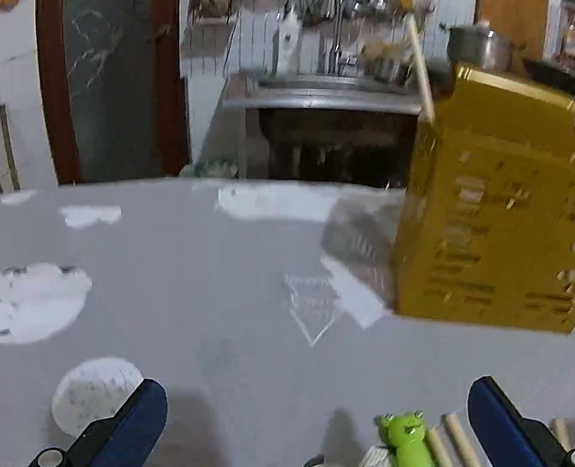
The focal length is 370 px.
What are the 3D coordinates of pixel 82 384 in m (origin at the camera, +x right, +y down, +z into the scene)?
(-0.123, 0.084, 0.179)

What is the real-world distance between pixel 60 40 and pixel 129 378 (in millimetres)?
1562

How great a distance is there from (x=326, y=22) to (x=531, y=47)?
1014mm

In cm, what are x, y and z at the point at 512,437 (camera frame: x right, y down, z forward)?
(5.6, 4.9, 6.8)

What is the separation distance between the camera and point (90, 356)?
19.7cm

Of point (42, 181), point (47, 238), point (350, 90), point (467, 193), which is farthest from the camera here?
point (42, 181)

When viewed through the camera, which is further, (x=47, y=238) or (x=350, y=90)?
(x=350, y=90)

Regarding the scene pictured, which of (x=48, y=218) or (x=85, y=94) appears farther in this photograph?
(x=85, y=94)

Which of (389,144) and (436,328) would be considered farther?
(389,144)

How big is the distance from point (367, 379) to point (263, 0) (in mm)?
1402

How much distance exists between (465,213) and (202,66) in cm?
135.8

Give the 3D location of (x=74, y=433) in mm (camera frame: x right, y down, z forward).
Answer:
(-117, 101, 150)

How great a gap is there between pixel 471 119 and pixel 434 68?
118.8 centimetres

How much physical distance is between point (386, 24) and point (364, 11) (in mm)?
128

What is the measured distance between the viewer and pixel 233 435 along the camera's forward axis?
0.16m

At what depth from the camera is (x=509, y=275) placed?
0.20 m

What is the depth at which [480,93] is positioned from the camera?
8.64 inches

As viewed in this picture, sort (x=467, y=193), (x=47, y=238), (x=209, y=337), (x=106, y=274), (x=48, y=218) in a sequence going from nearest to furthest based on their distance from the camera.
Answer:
(x=467, y=193)
(x=209, y=337)
(x=106, y=274)
(x=47, y=238)
(x=48, y=218)

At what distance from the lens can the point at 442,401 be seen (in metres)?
0.18

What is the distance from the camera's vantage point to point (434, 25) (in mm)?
1263

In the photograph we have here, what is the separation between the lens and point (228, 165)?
1.25m

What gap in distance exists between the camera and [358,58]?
4.274 feet

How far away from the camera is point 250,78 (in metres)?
1.16
